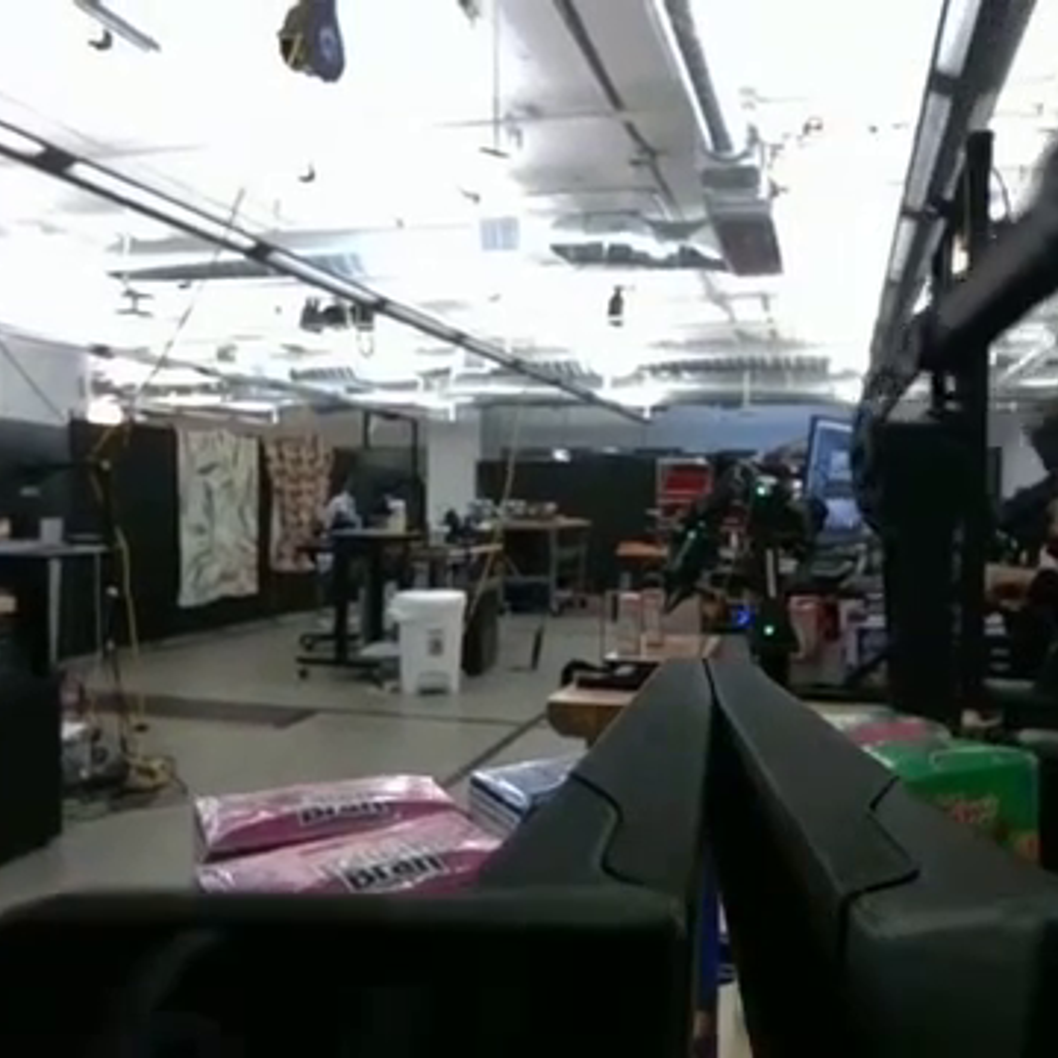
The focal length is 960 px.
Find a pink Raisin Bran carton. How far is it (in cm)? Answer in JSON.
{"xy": [310, 812], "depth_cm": 25.7}
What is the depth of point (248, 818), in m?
0.26
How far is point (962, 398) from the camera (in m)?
0.67
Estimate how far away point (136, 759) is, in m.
4.03
